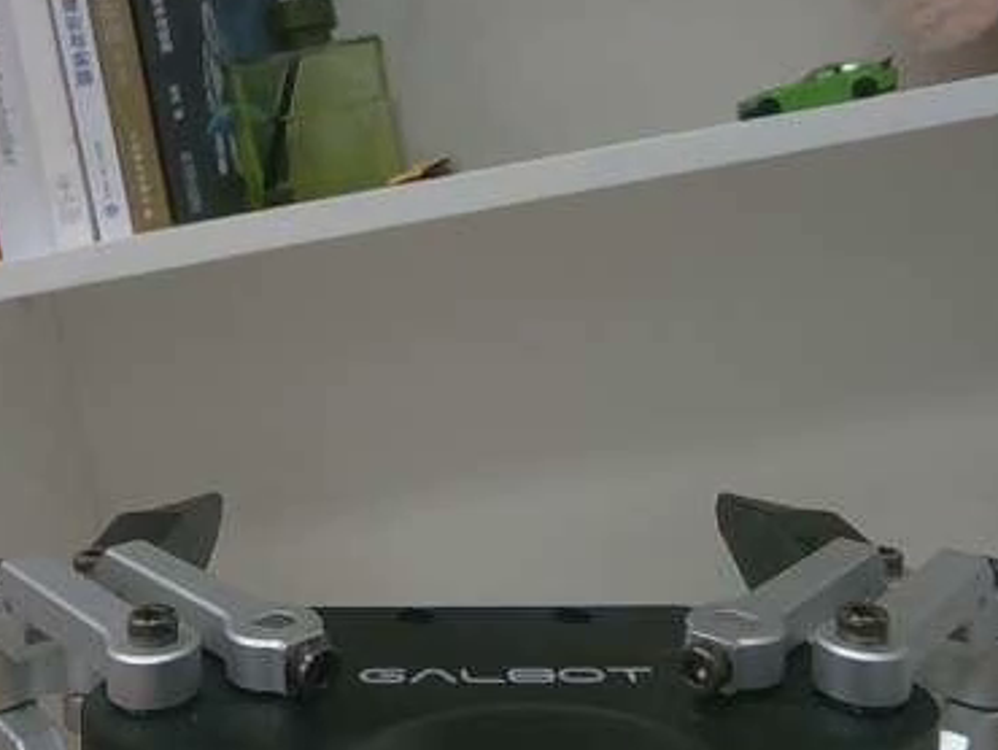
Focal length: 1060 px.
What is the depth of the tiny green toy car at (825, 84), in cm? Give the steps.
Real size ≈ 7.9 cm
Edge pixels: (743, 100), (897, 72)
Size in pixels = sqrt((897 - 743)^2 + (100 - 72)^2) = 157 px
Distance = focal length * real size / size in pixels = 1060 * 7.9 / 157 = 53.3 cm
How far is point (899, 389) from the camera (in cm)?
72.3
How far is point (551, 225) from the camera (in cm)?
72.1
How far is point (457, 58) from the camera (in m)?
0.718
